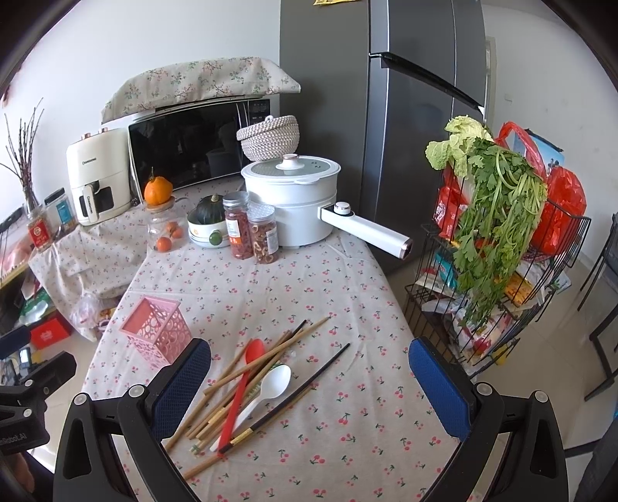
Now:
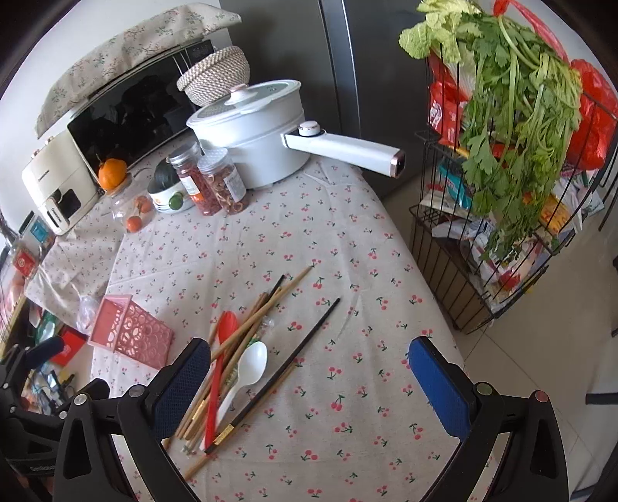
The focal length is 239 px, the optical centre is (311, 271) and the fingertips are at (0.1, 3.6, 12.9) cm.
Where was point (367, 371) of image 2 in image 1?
[368, 397]
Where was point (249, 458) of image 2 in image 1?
[260, 460]
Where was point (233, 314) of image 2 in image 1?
[261, 341]
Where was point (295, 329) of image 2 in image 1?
[313, 361]
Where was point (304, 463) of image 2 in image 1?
[312, 466]
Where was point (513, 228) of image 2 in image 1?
[485, 300]
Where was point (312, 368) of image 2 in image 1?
[325, 392]
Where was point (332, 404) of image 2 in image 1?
[339, 419]
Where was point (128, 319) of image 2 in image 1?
[171, 322]
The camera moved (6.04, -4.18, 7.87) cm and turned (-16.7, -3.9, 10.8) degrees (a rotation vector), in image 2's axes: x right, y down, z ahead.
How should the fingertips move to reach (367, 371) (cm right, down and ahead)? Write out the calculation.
Same point in image 1: (368, 397)
Lens distortion: too large to triangulate
Estimated depth ≈ 23.3 cm
Right of the camera ≈ 6.0 cm
Down from the camera ≈ 10.6 cm
From the fingertips = (right, down, depth) - fingertips = (6.0, 10.6, 23.3) - (0.1, 3.6, 12.9) = (5.9, 7.0, 10.4) cm
Between the fingers? no
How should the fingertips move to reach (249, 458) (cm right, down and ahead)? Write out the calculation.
Same point in image 1: (260, 460)
Lens distortion: significant, but it mostly cancels in the depth
With the camera's turn undone = (260, 460) rotated by (16.7, 3.9, -10.8) degrees = (308, 369)
Parallax in y = 369 - 458 = -89 px
Pixels from centre = 369 - 271 = 98 px
Depth = (focal length · move down - pixels from centre · move ahead) / parallax = (239 · (-4.18) - 98 · 7.87) / (-89) = (-999.02 - 771.26) / (-89) = -1770.28 / (-89) = 19.9 cm
Right of the camera ≈ -6.9 cm
Down from the camera ≈ 20.8 cm
From the fingertips = (right, down, depth) - fingertips = (-6.9, 20.8, 19.9) - (0.1, 3.6, 12.9) = (-7.0, 17.2, 7.0) cm
Between the fingers? no
